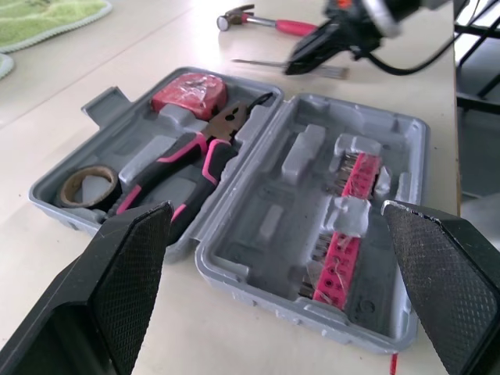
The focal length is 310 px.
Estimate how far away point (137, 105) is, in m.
0.279
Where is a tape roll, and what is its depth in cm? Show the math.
Position in the image: (72, 185)
Endpoints: (62, 184), (121, 189)
Size in pixels = sqrt((121 - 62)^2 + (189 - 184)^2) = 59 px
True size ≈ 4.1 cm
Depth = focal length * true size / size in pixels = 310 * 4.1 / 59 = 21.5 cm
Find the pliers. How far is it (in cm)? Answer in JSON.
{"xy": [212, 142], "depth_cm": 24.3}
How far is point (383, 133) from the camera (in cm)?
26.9
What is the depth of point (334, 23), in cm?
29.1
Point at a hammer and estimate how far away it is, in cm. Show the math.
Position in the image: (237, 16)
Endpoints: (219, 16), (301, 22)
Size in pixels = sqrt((301 - 219)^2 + (22 - 16)^2) = 82 px
True size ≈ 11.3 cm
Depth = focal length * true size / size in pixels = 310 * 11.3 / 82 = 42.7 cm
